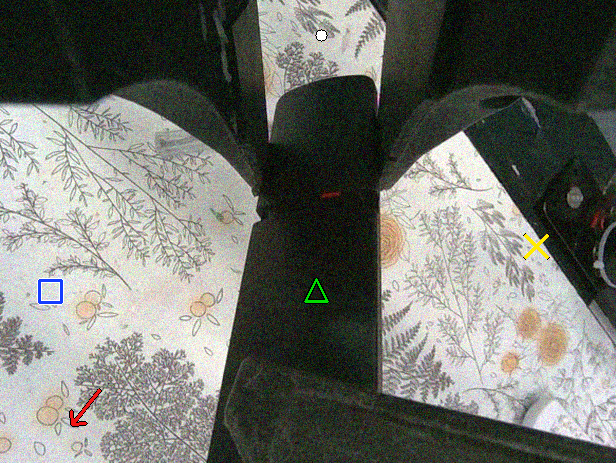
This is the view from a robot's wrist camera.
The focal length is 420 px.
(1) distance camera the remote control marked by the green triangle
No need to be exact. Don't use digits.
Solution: Four inches.
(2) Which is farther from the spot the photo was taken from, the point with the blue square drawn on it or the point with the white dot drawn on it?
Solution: The point with the white dot drawn on it.
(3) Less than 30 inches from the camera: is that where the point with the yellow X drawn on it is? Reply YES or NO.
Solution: YES.
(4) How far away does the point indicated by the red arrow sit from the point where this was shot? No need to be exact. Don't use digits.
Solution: Nine inches.
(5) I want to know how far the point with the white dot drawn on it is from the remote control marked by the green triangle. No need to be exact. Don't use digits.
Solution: Nine inches.
